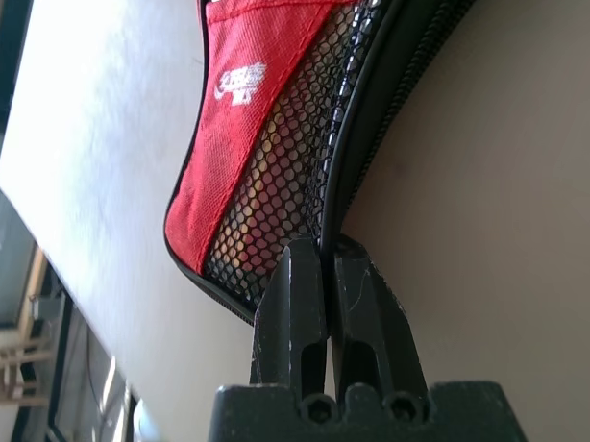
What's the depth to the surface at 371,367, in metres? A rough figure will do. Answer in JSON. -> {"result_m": 0.08}
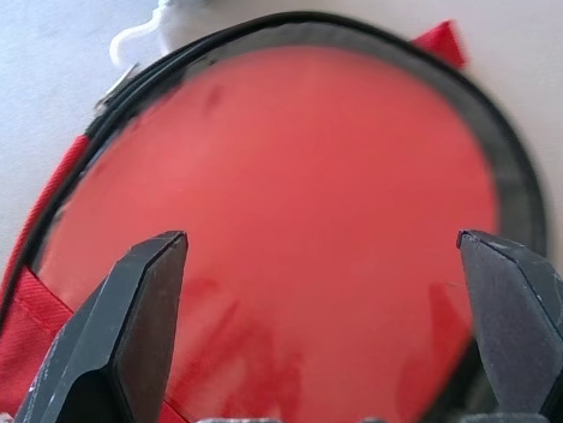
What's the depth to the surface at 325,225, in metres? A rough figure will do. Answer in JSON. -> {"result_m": 0.17}
